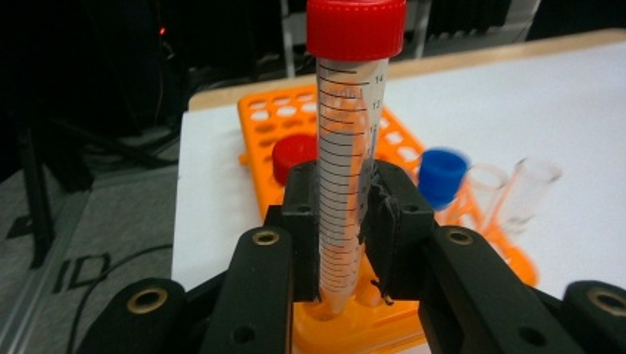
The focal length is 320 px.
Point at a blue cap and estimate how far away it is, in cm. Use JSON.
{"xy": [445, 161], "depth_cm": 11.6}
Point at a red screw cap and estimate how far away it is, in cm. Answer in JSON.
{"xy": [355, 27], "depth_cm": 6.3}
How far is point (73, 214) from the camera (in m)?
1.151
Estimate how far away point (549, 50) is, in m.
0.544
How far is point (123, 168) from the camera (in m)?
1.345
